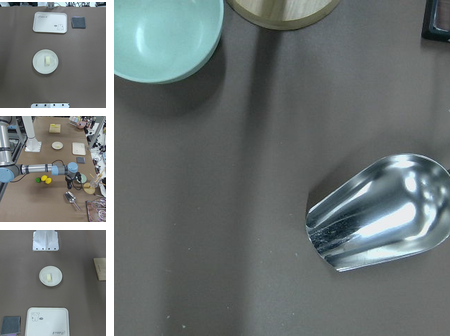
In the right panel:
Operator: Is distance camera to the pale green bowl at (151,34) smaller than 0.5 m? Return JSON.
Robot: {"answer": true}
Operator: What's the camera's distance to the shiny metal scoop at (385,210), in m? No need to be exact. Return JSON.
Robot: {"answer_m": 0.33}
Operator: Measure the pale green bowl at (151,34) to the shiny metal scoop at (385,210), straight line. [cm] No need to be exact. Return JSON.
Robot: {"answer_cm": 31}
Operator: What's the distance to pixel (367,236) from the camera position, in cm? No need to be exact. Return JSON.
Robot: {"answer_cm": 33}
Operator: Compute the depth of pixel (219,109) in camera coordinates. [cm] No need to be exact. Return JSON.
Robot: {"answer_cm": 35}
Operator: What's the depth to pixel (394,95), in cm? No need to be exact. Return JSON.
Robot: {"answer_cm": 35}
